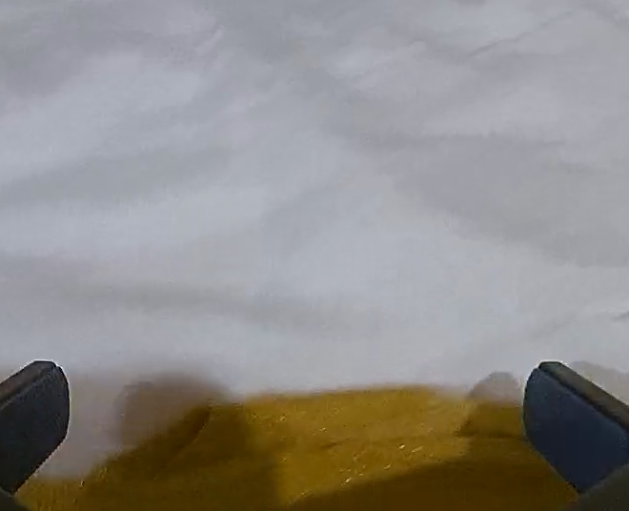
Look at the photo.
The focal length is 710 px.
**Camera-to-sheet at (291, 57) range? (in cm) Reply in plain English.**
The camera depth at the sheet at (291, 57) is 22.2 centimetres.

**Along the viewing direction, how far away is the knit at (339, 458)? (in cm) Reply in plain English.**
The knit at (339, 458) appears at a camera distance of 13.4 centimetres.

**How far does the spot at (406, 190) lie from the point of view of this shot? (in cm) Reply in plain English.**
Along the camera's viewing axis, the spot at (406, 190) is 18.0 centimetres out.

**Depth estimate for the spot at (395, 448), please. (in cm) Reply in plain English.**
Along the camera's viewing axis, the spot at (395, 448) is 13.4 centimetres out.

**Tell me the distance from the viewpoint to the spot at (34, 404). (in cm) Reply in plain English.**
The distance between the camera and the spot at (34, 404) comes out to 11.3 centimetres.

